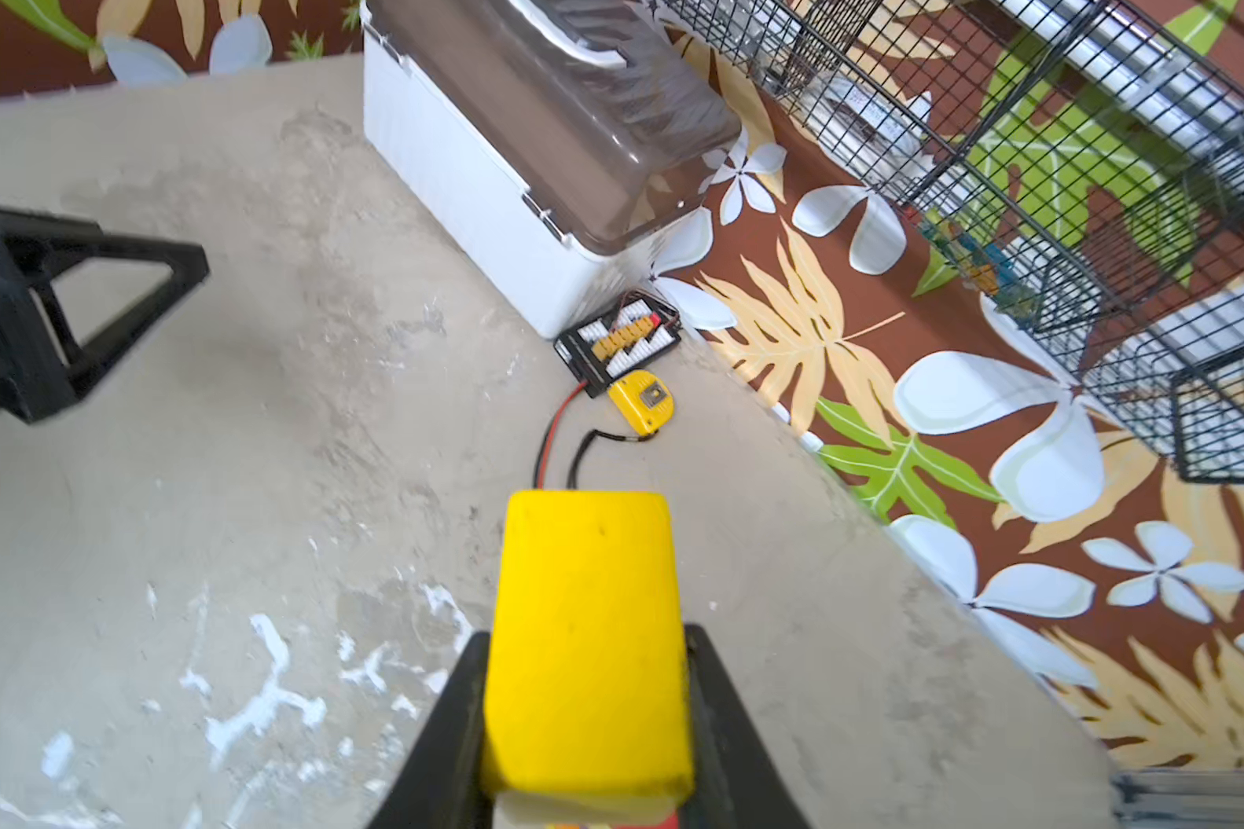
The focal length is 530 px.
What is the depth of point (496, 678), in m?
0.077
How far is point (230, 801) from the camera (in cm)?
28.7
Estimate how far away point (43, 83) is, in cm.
50.5
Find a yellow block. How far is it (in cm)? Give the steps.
Pixel: (587, 680)
Edges: (490, 655), (686, 660)
Size in the image = √((686 − 490)² + (660 − 655)²) = 196 px
Physical size ≈ 2.9 cm
Depth = focal length × physical size / size in the image = 530 × 2.9 / 196 = 7.8 cm
